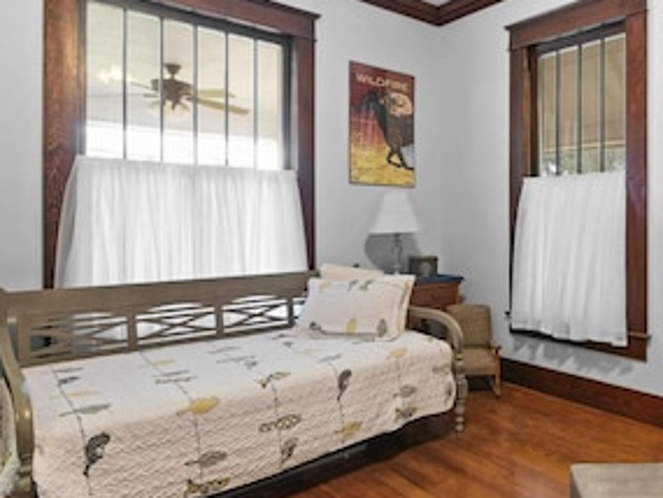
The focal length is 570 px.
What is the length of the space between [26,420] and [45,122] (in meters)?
1.58

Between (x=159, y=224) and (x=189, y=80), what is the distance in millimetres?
890

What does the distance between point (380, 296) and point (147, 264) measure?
1.24m

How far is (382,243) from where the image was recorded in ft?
14.2

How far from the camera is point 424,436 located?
317cm

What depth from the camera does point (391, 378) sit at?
2.90 meters

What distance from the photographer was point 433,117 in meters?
4.43

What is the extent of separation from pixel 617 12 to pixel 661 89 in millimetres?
571

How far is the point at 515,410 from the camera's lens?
11.2ft

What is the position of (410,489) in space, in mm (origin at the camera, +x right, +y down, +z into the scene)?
(381, 1029, 2597)

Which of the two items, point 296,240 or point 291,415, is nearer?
point 291,415

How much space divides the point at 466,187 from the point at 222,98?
1.82 metres

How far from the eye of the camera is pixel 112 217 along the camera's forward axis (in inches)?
131

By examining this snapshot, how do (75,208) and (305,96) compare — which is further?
(305,96)

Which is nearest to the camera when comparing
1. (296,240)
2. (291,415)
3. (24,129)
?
(291,415)

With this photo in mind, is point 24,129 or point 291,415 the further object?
point 24,129

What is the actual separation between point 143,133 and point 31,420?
179cm

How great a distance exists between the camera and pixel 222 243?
3640mm

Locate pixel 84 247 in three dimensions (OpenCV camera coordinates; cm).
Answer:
(-113, -4, 323)

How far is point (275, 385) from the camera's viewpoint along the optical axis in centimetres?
261

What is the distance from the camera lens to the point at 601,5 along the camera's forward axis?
307 cm

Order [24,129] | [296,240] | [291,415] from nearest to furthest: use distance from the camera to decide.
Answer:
[291,415] → [24,129] → [296,240]

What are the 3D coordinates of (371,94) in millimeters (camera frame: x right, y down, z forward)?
(321, -1139, 4132)
